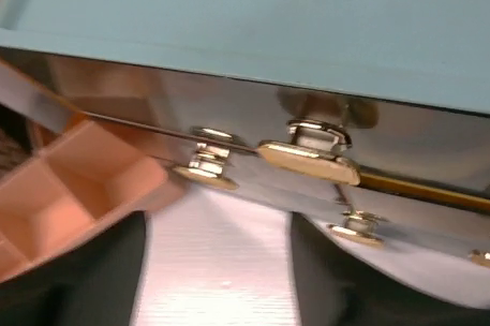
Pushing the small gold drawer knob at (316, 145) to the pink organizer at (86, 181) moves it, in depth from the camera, farther
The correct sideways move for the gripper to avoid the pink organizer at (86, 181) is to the right.
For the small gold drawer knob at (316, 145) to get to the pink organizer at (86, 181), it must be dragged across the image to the left.
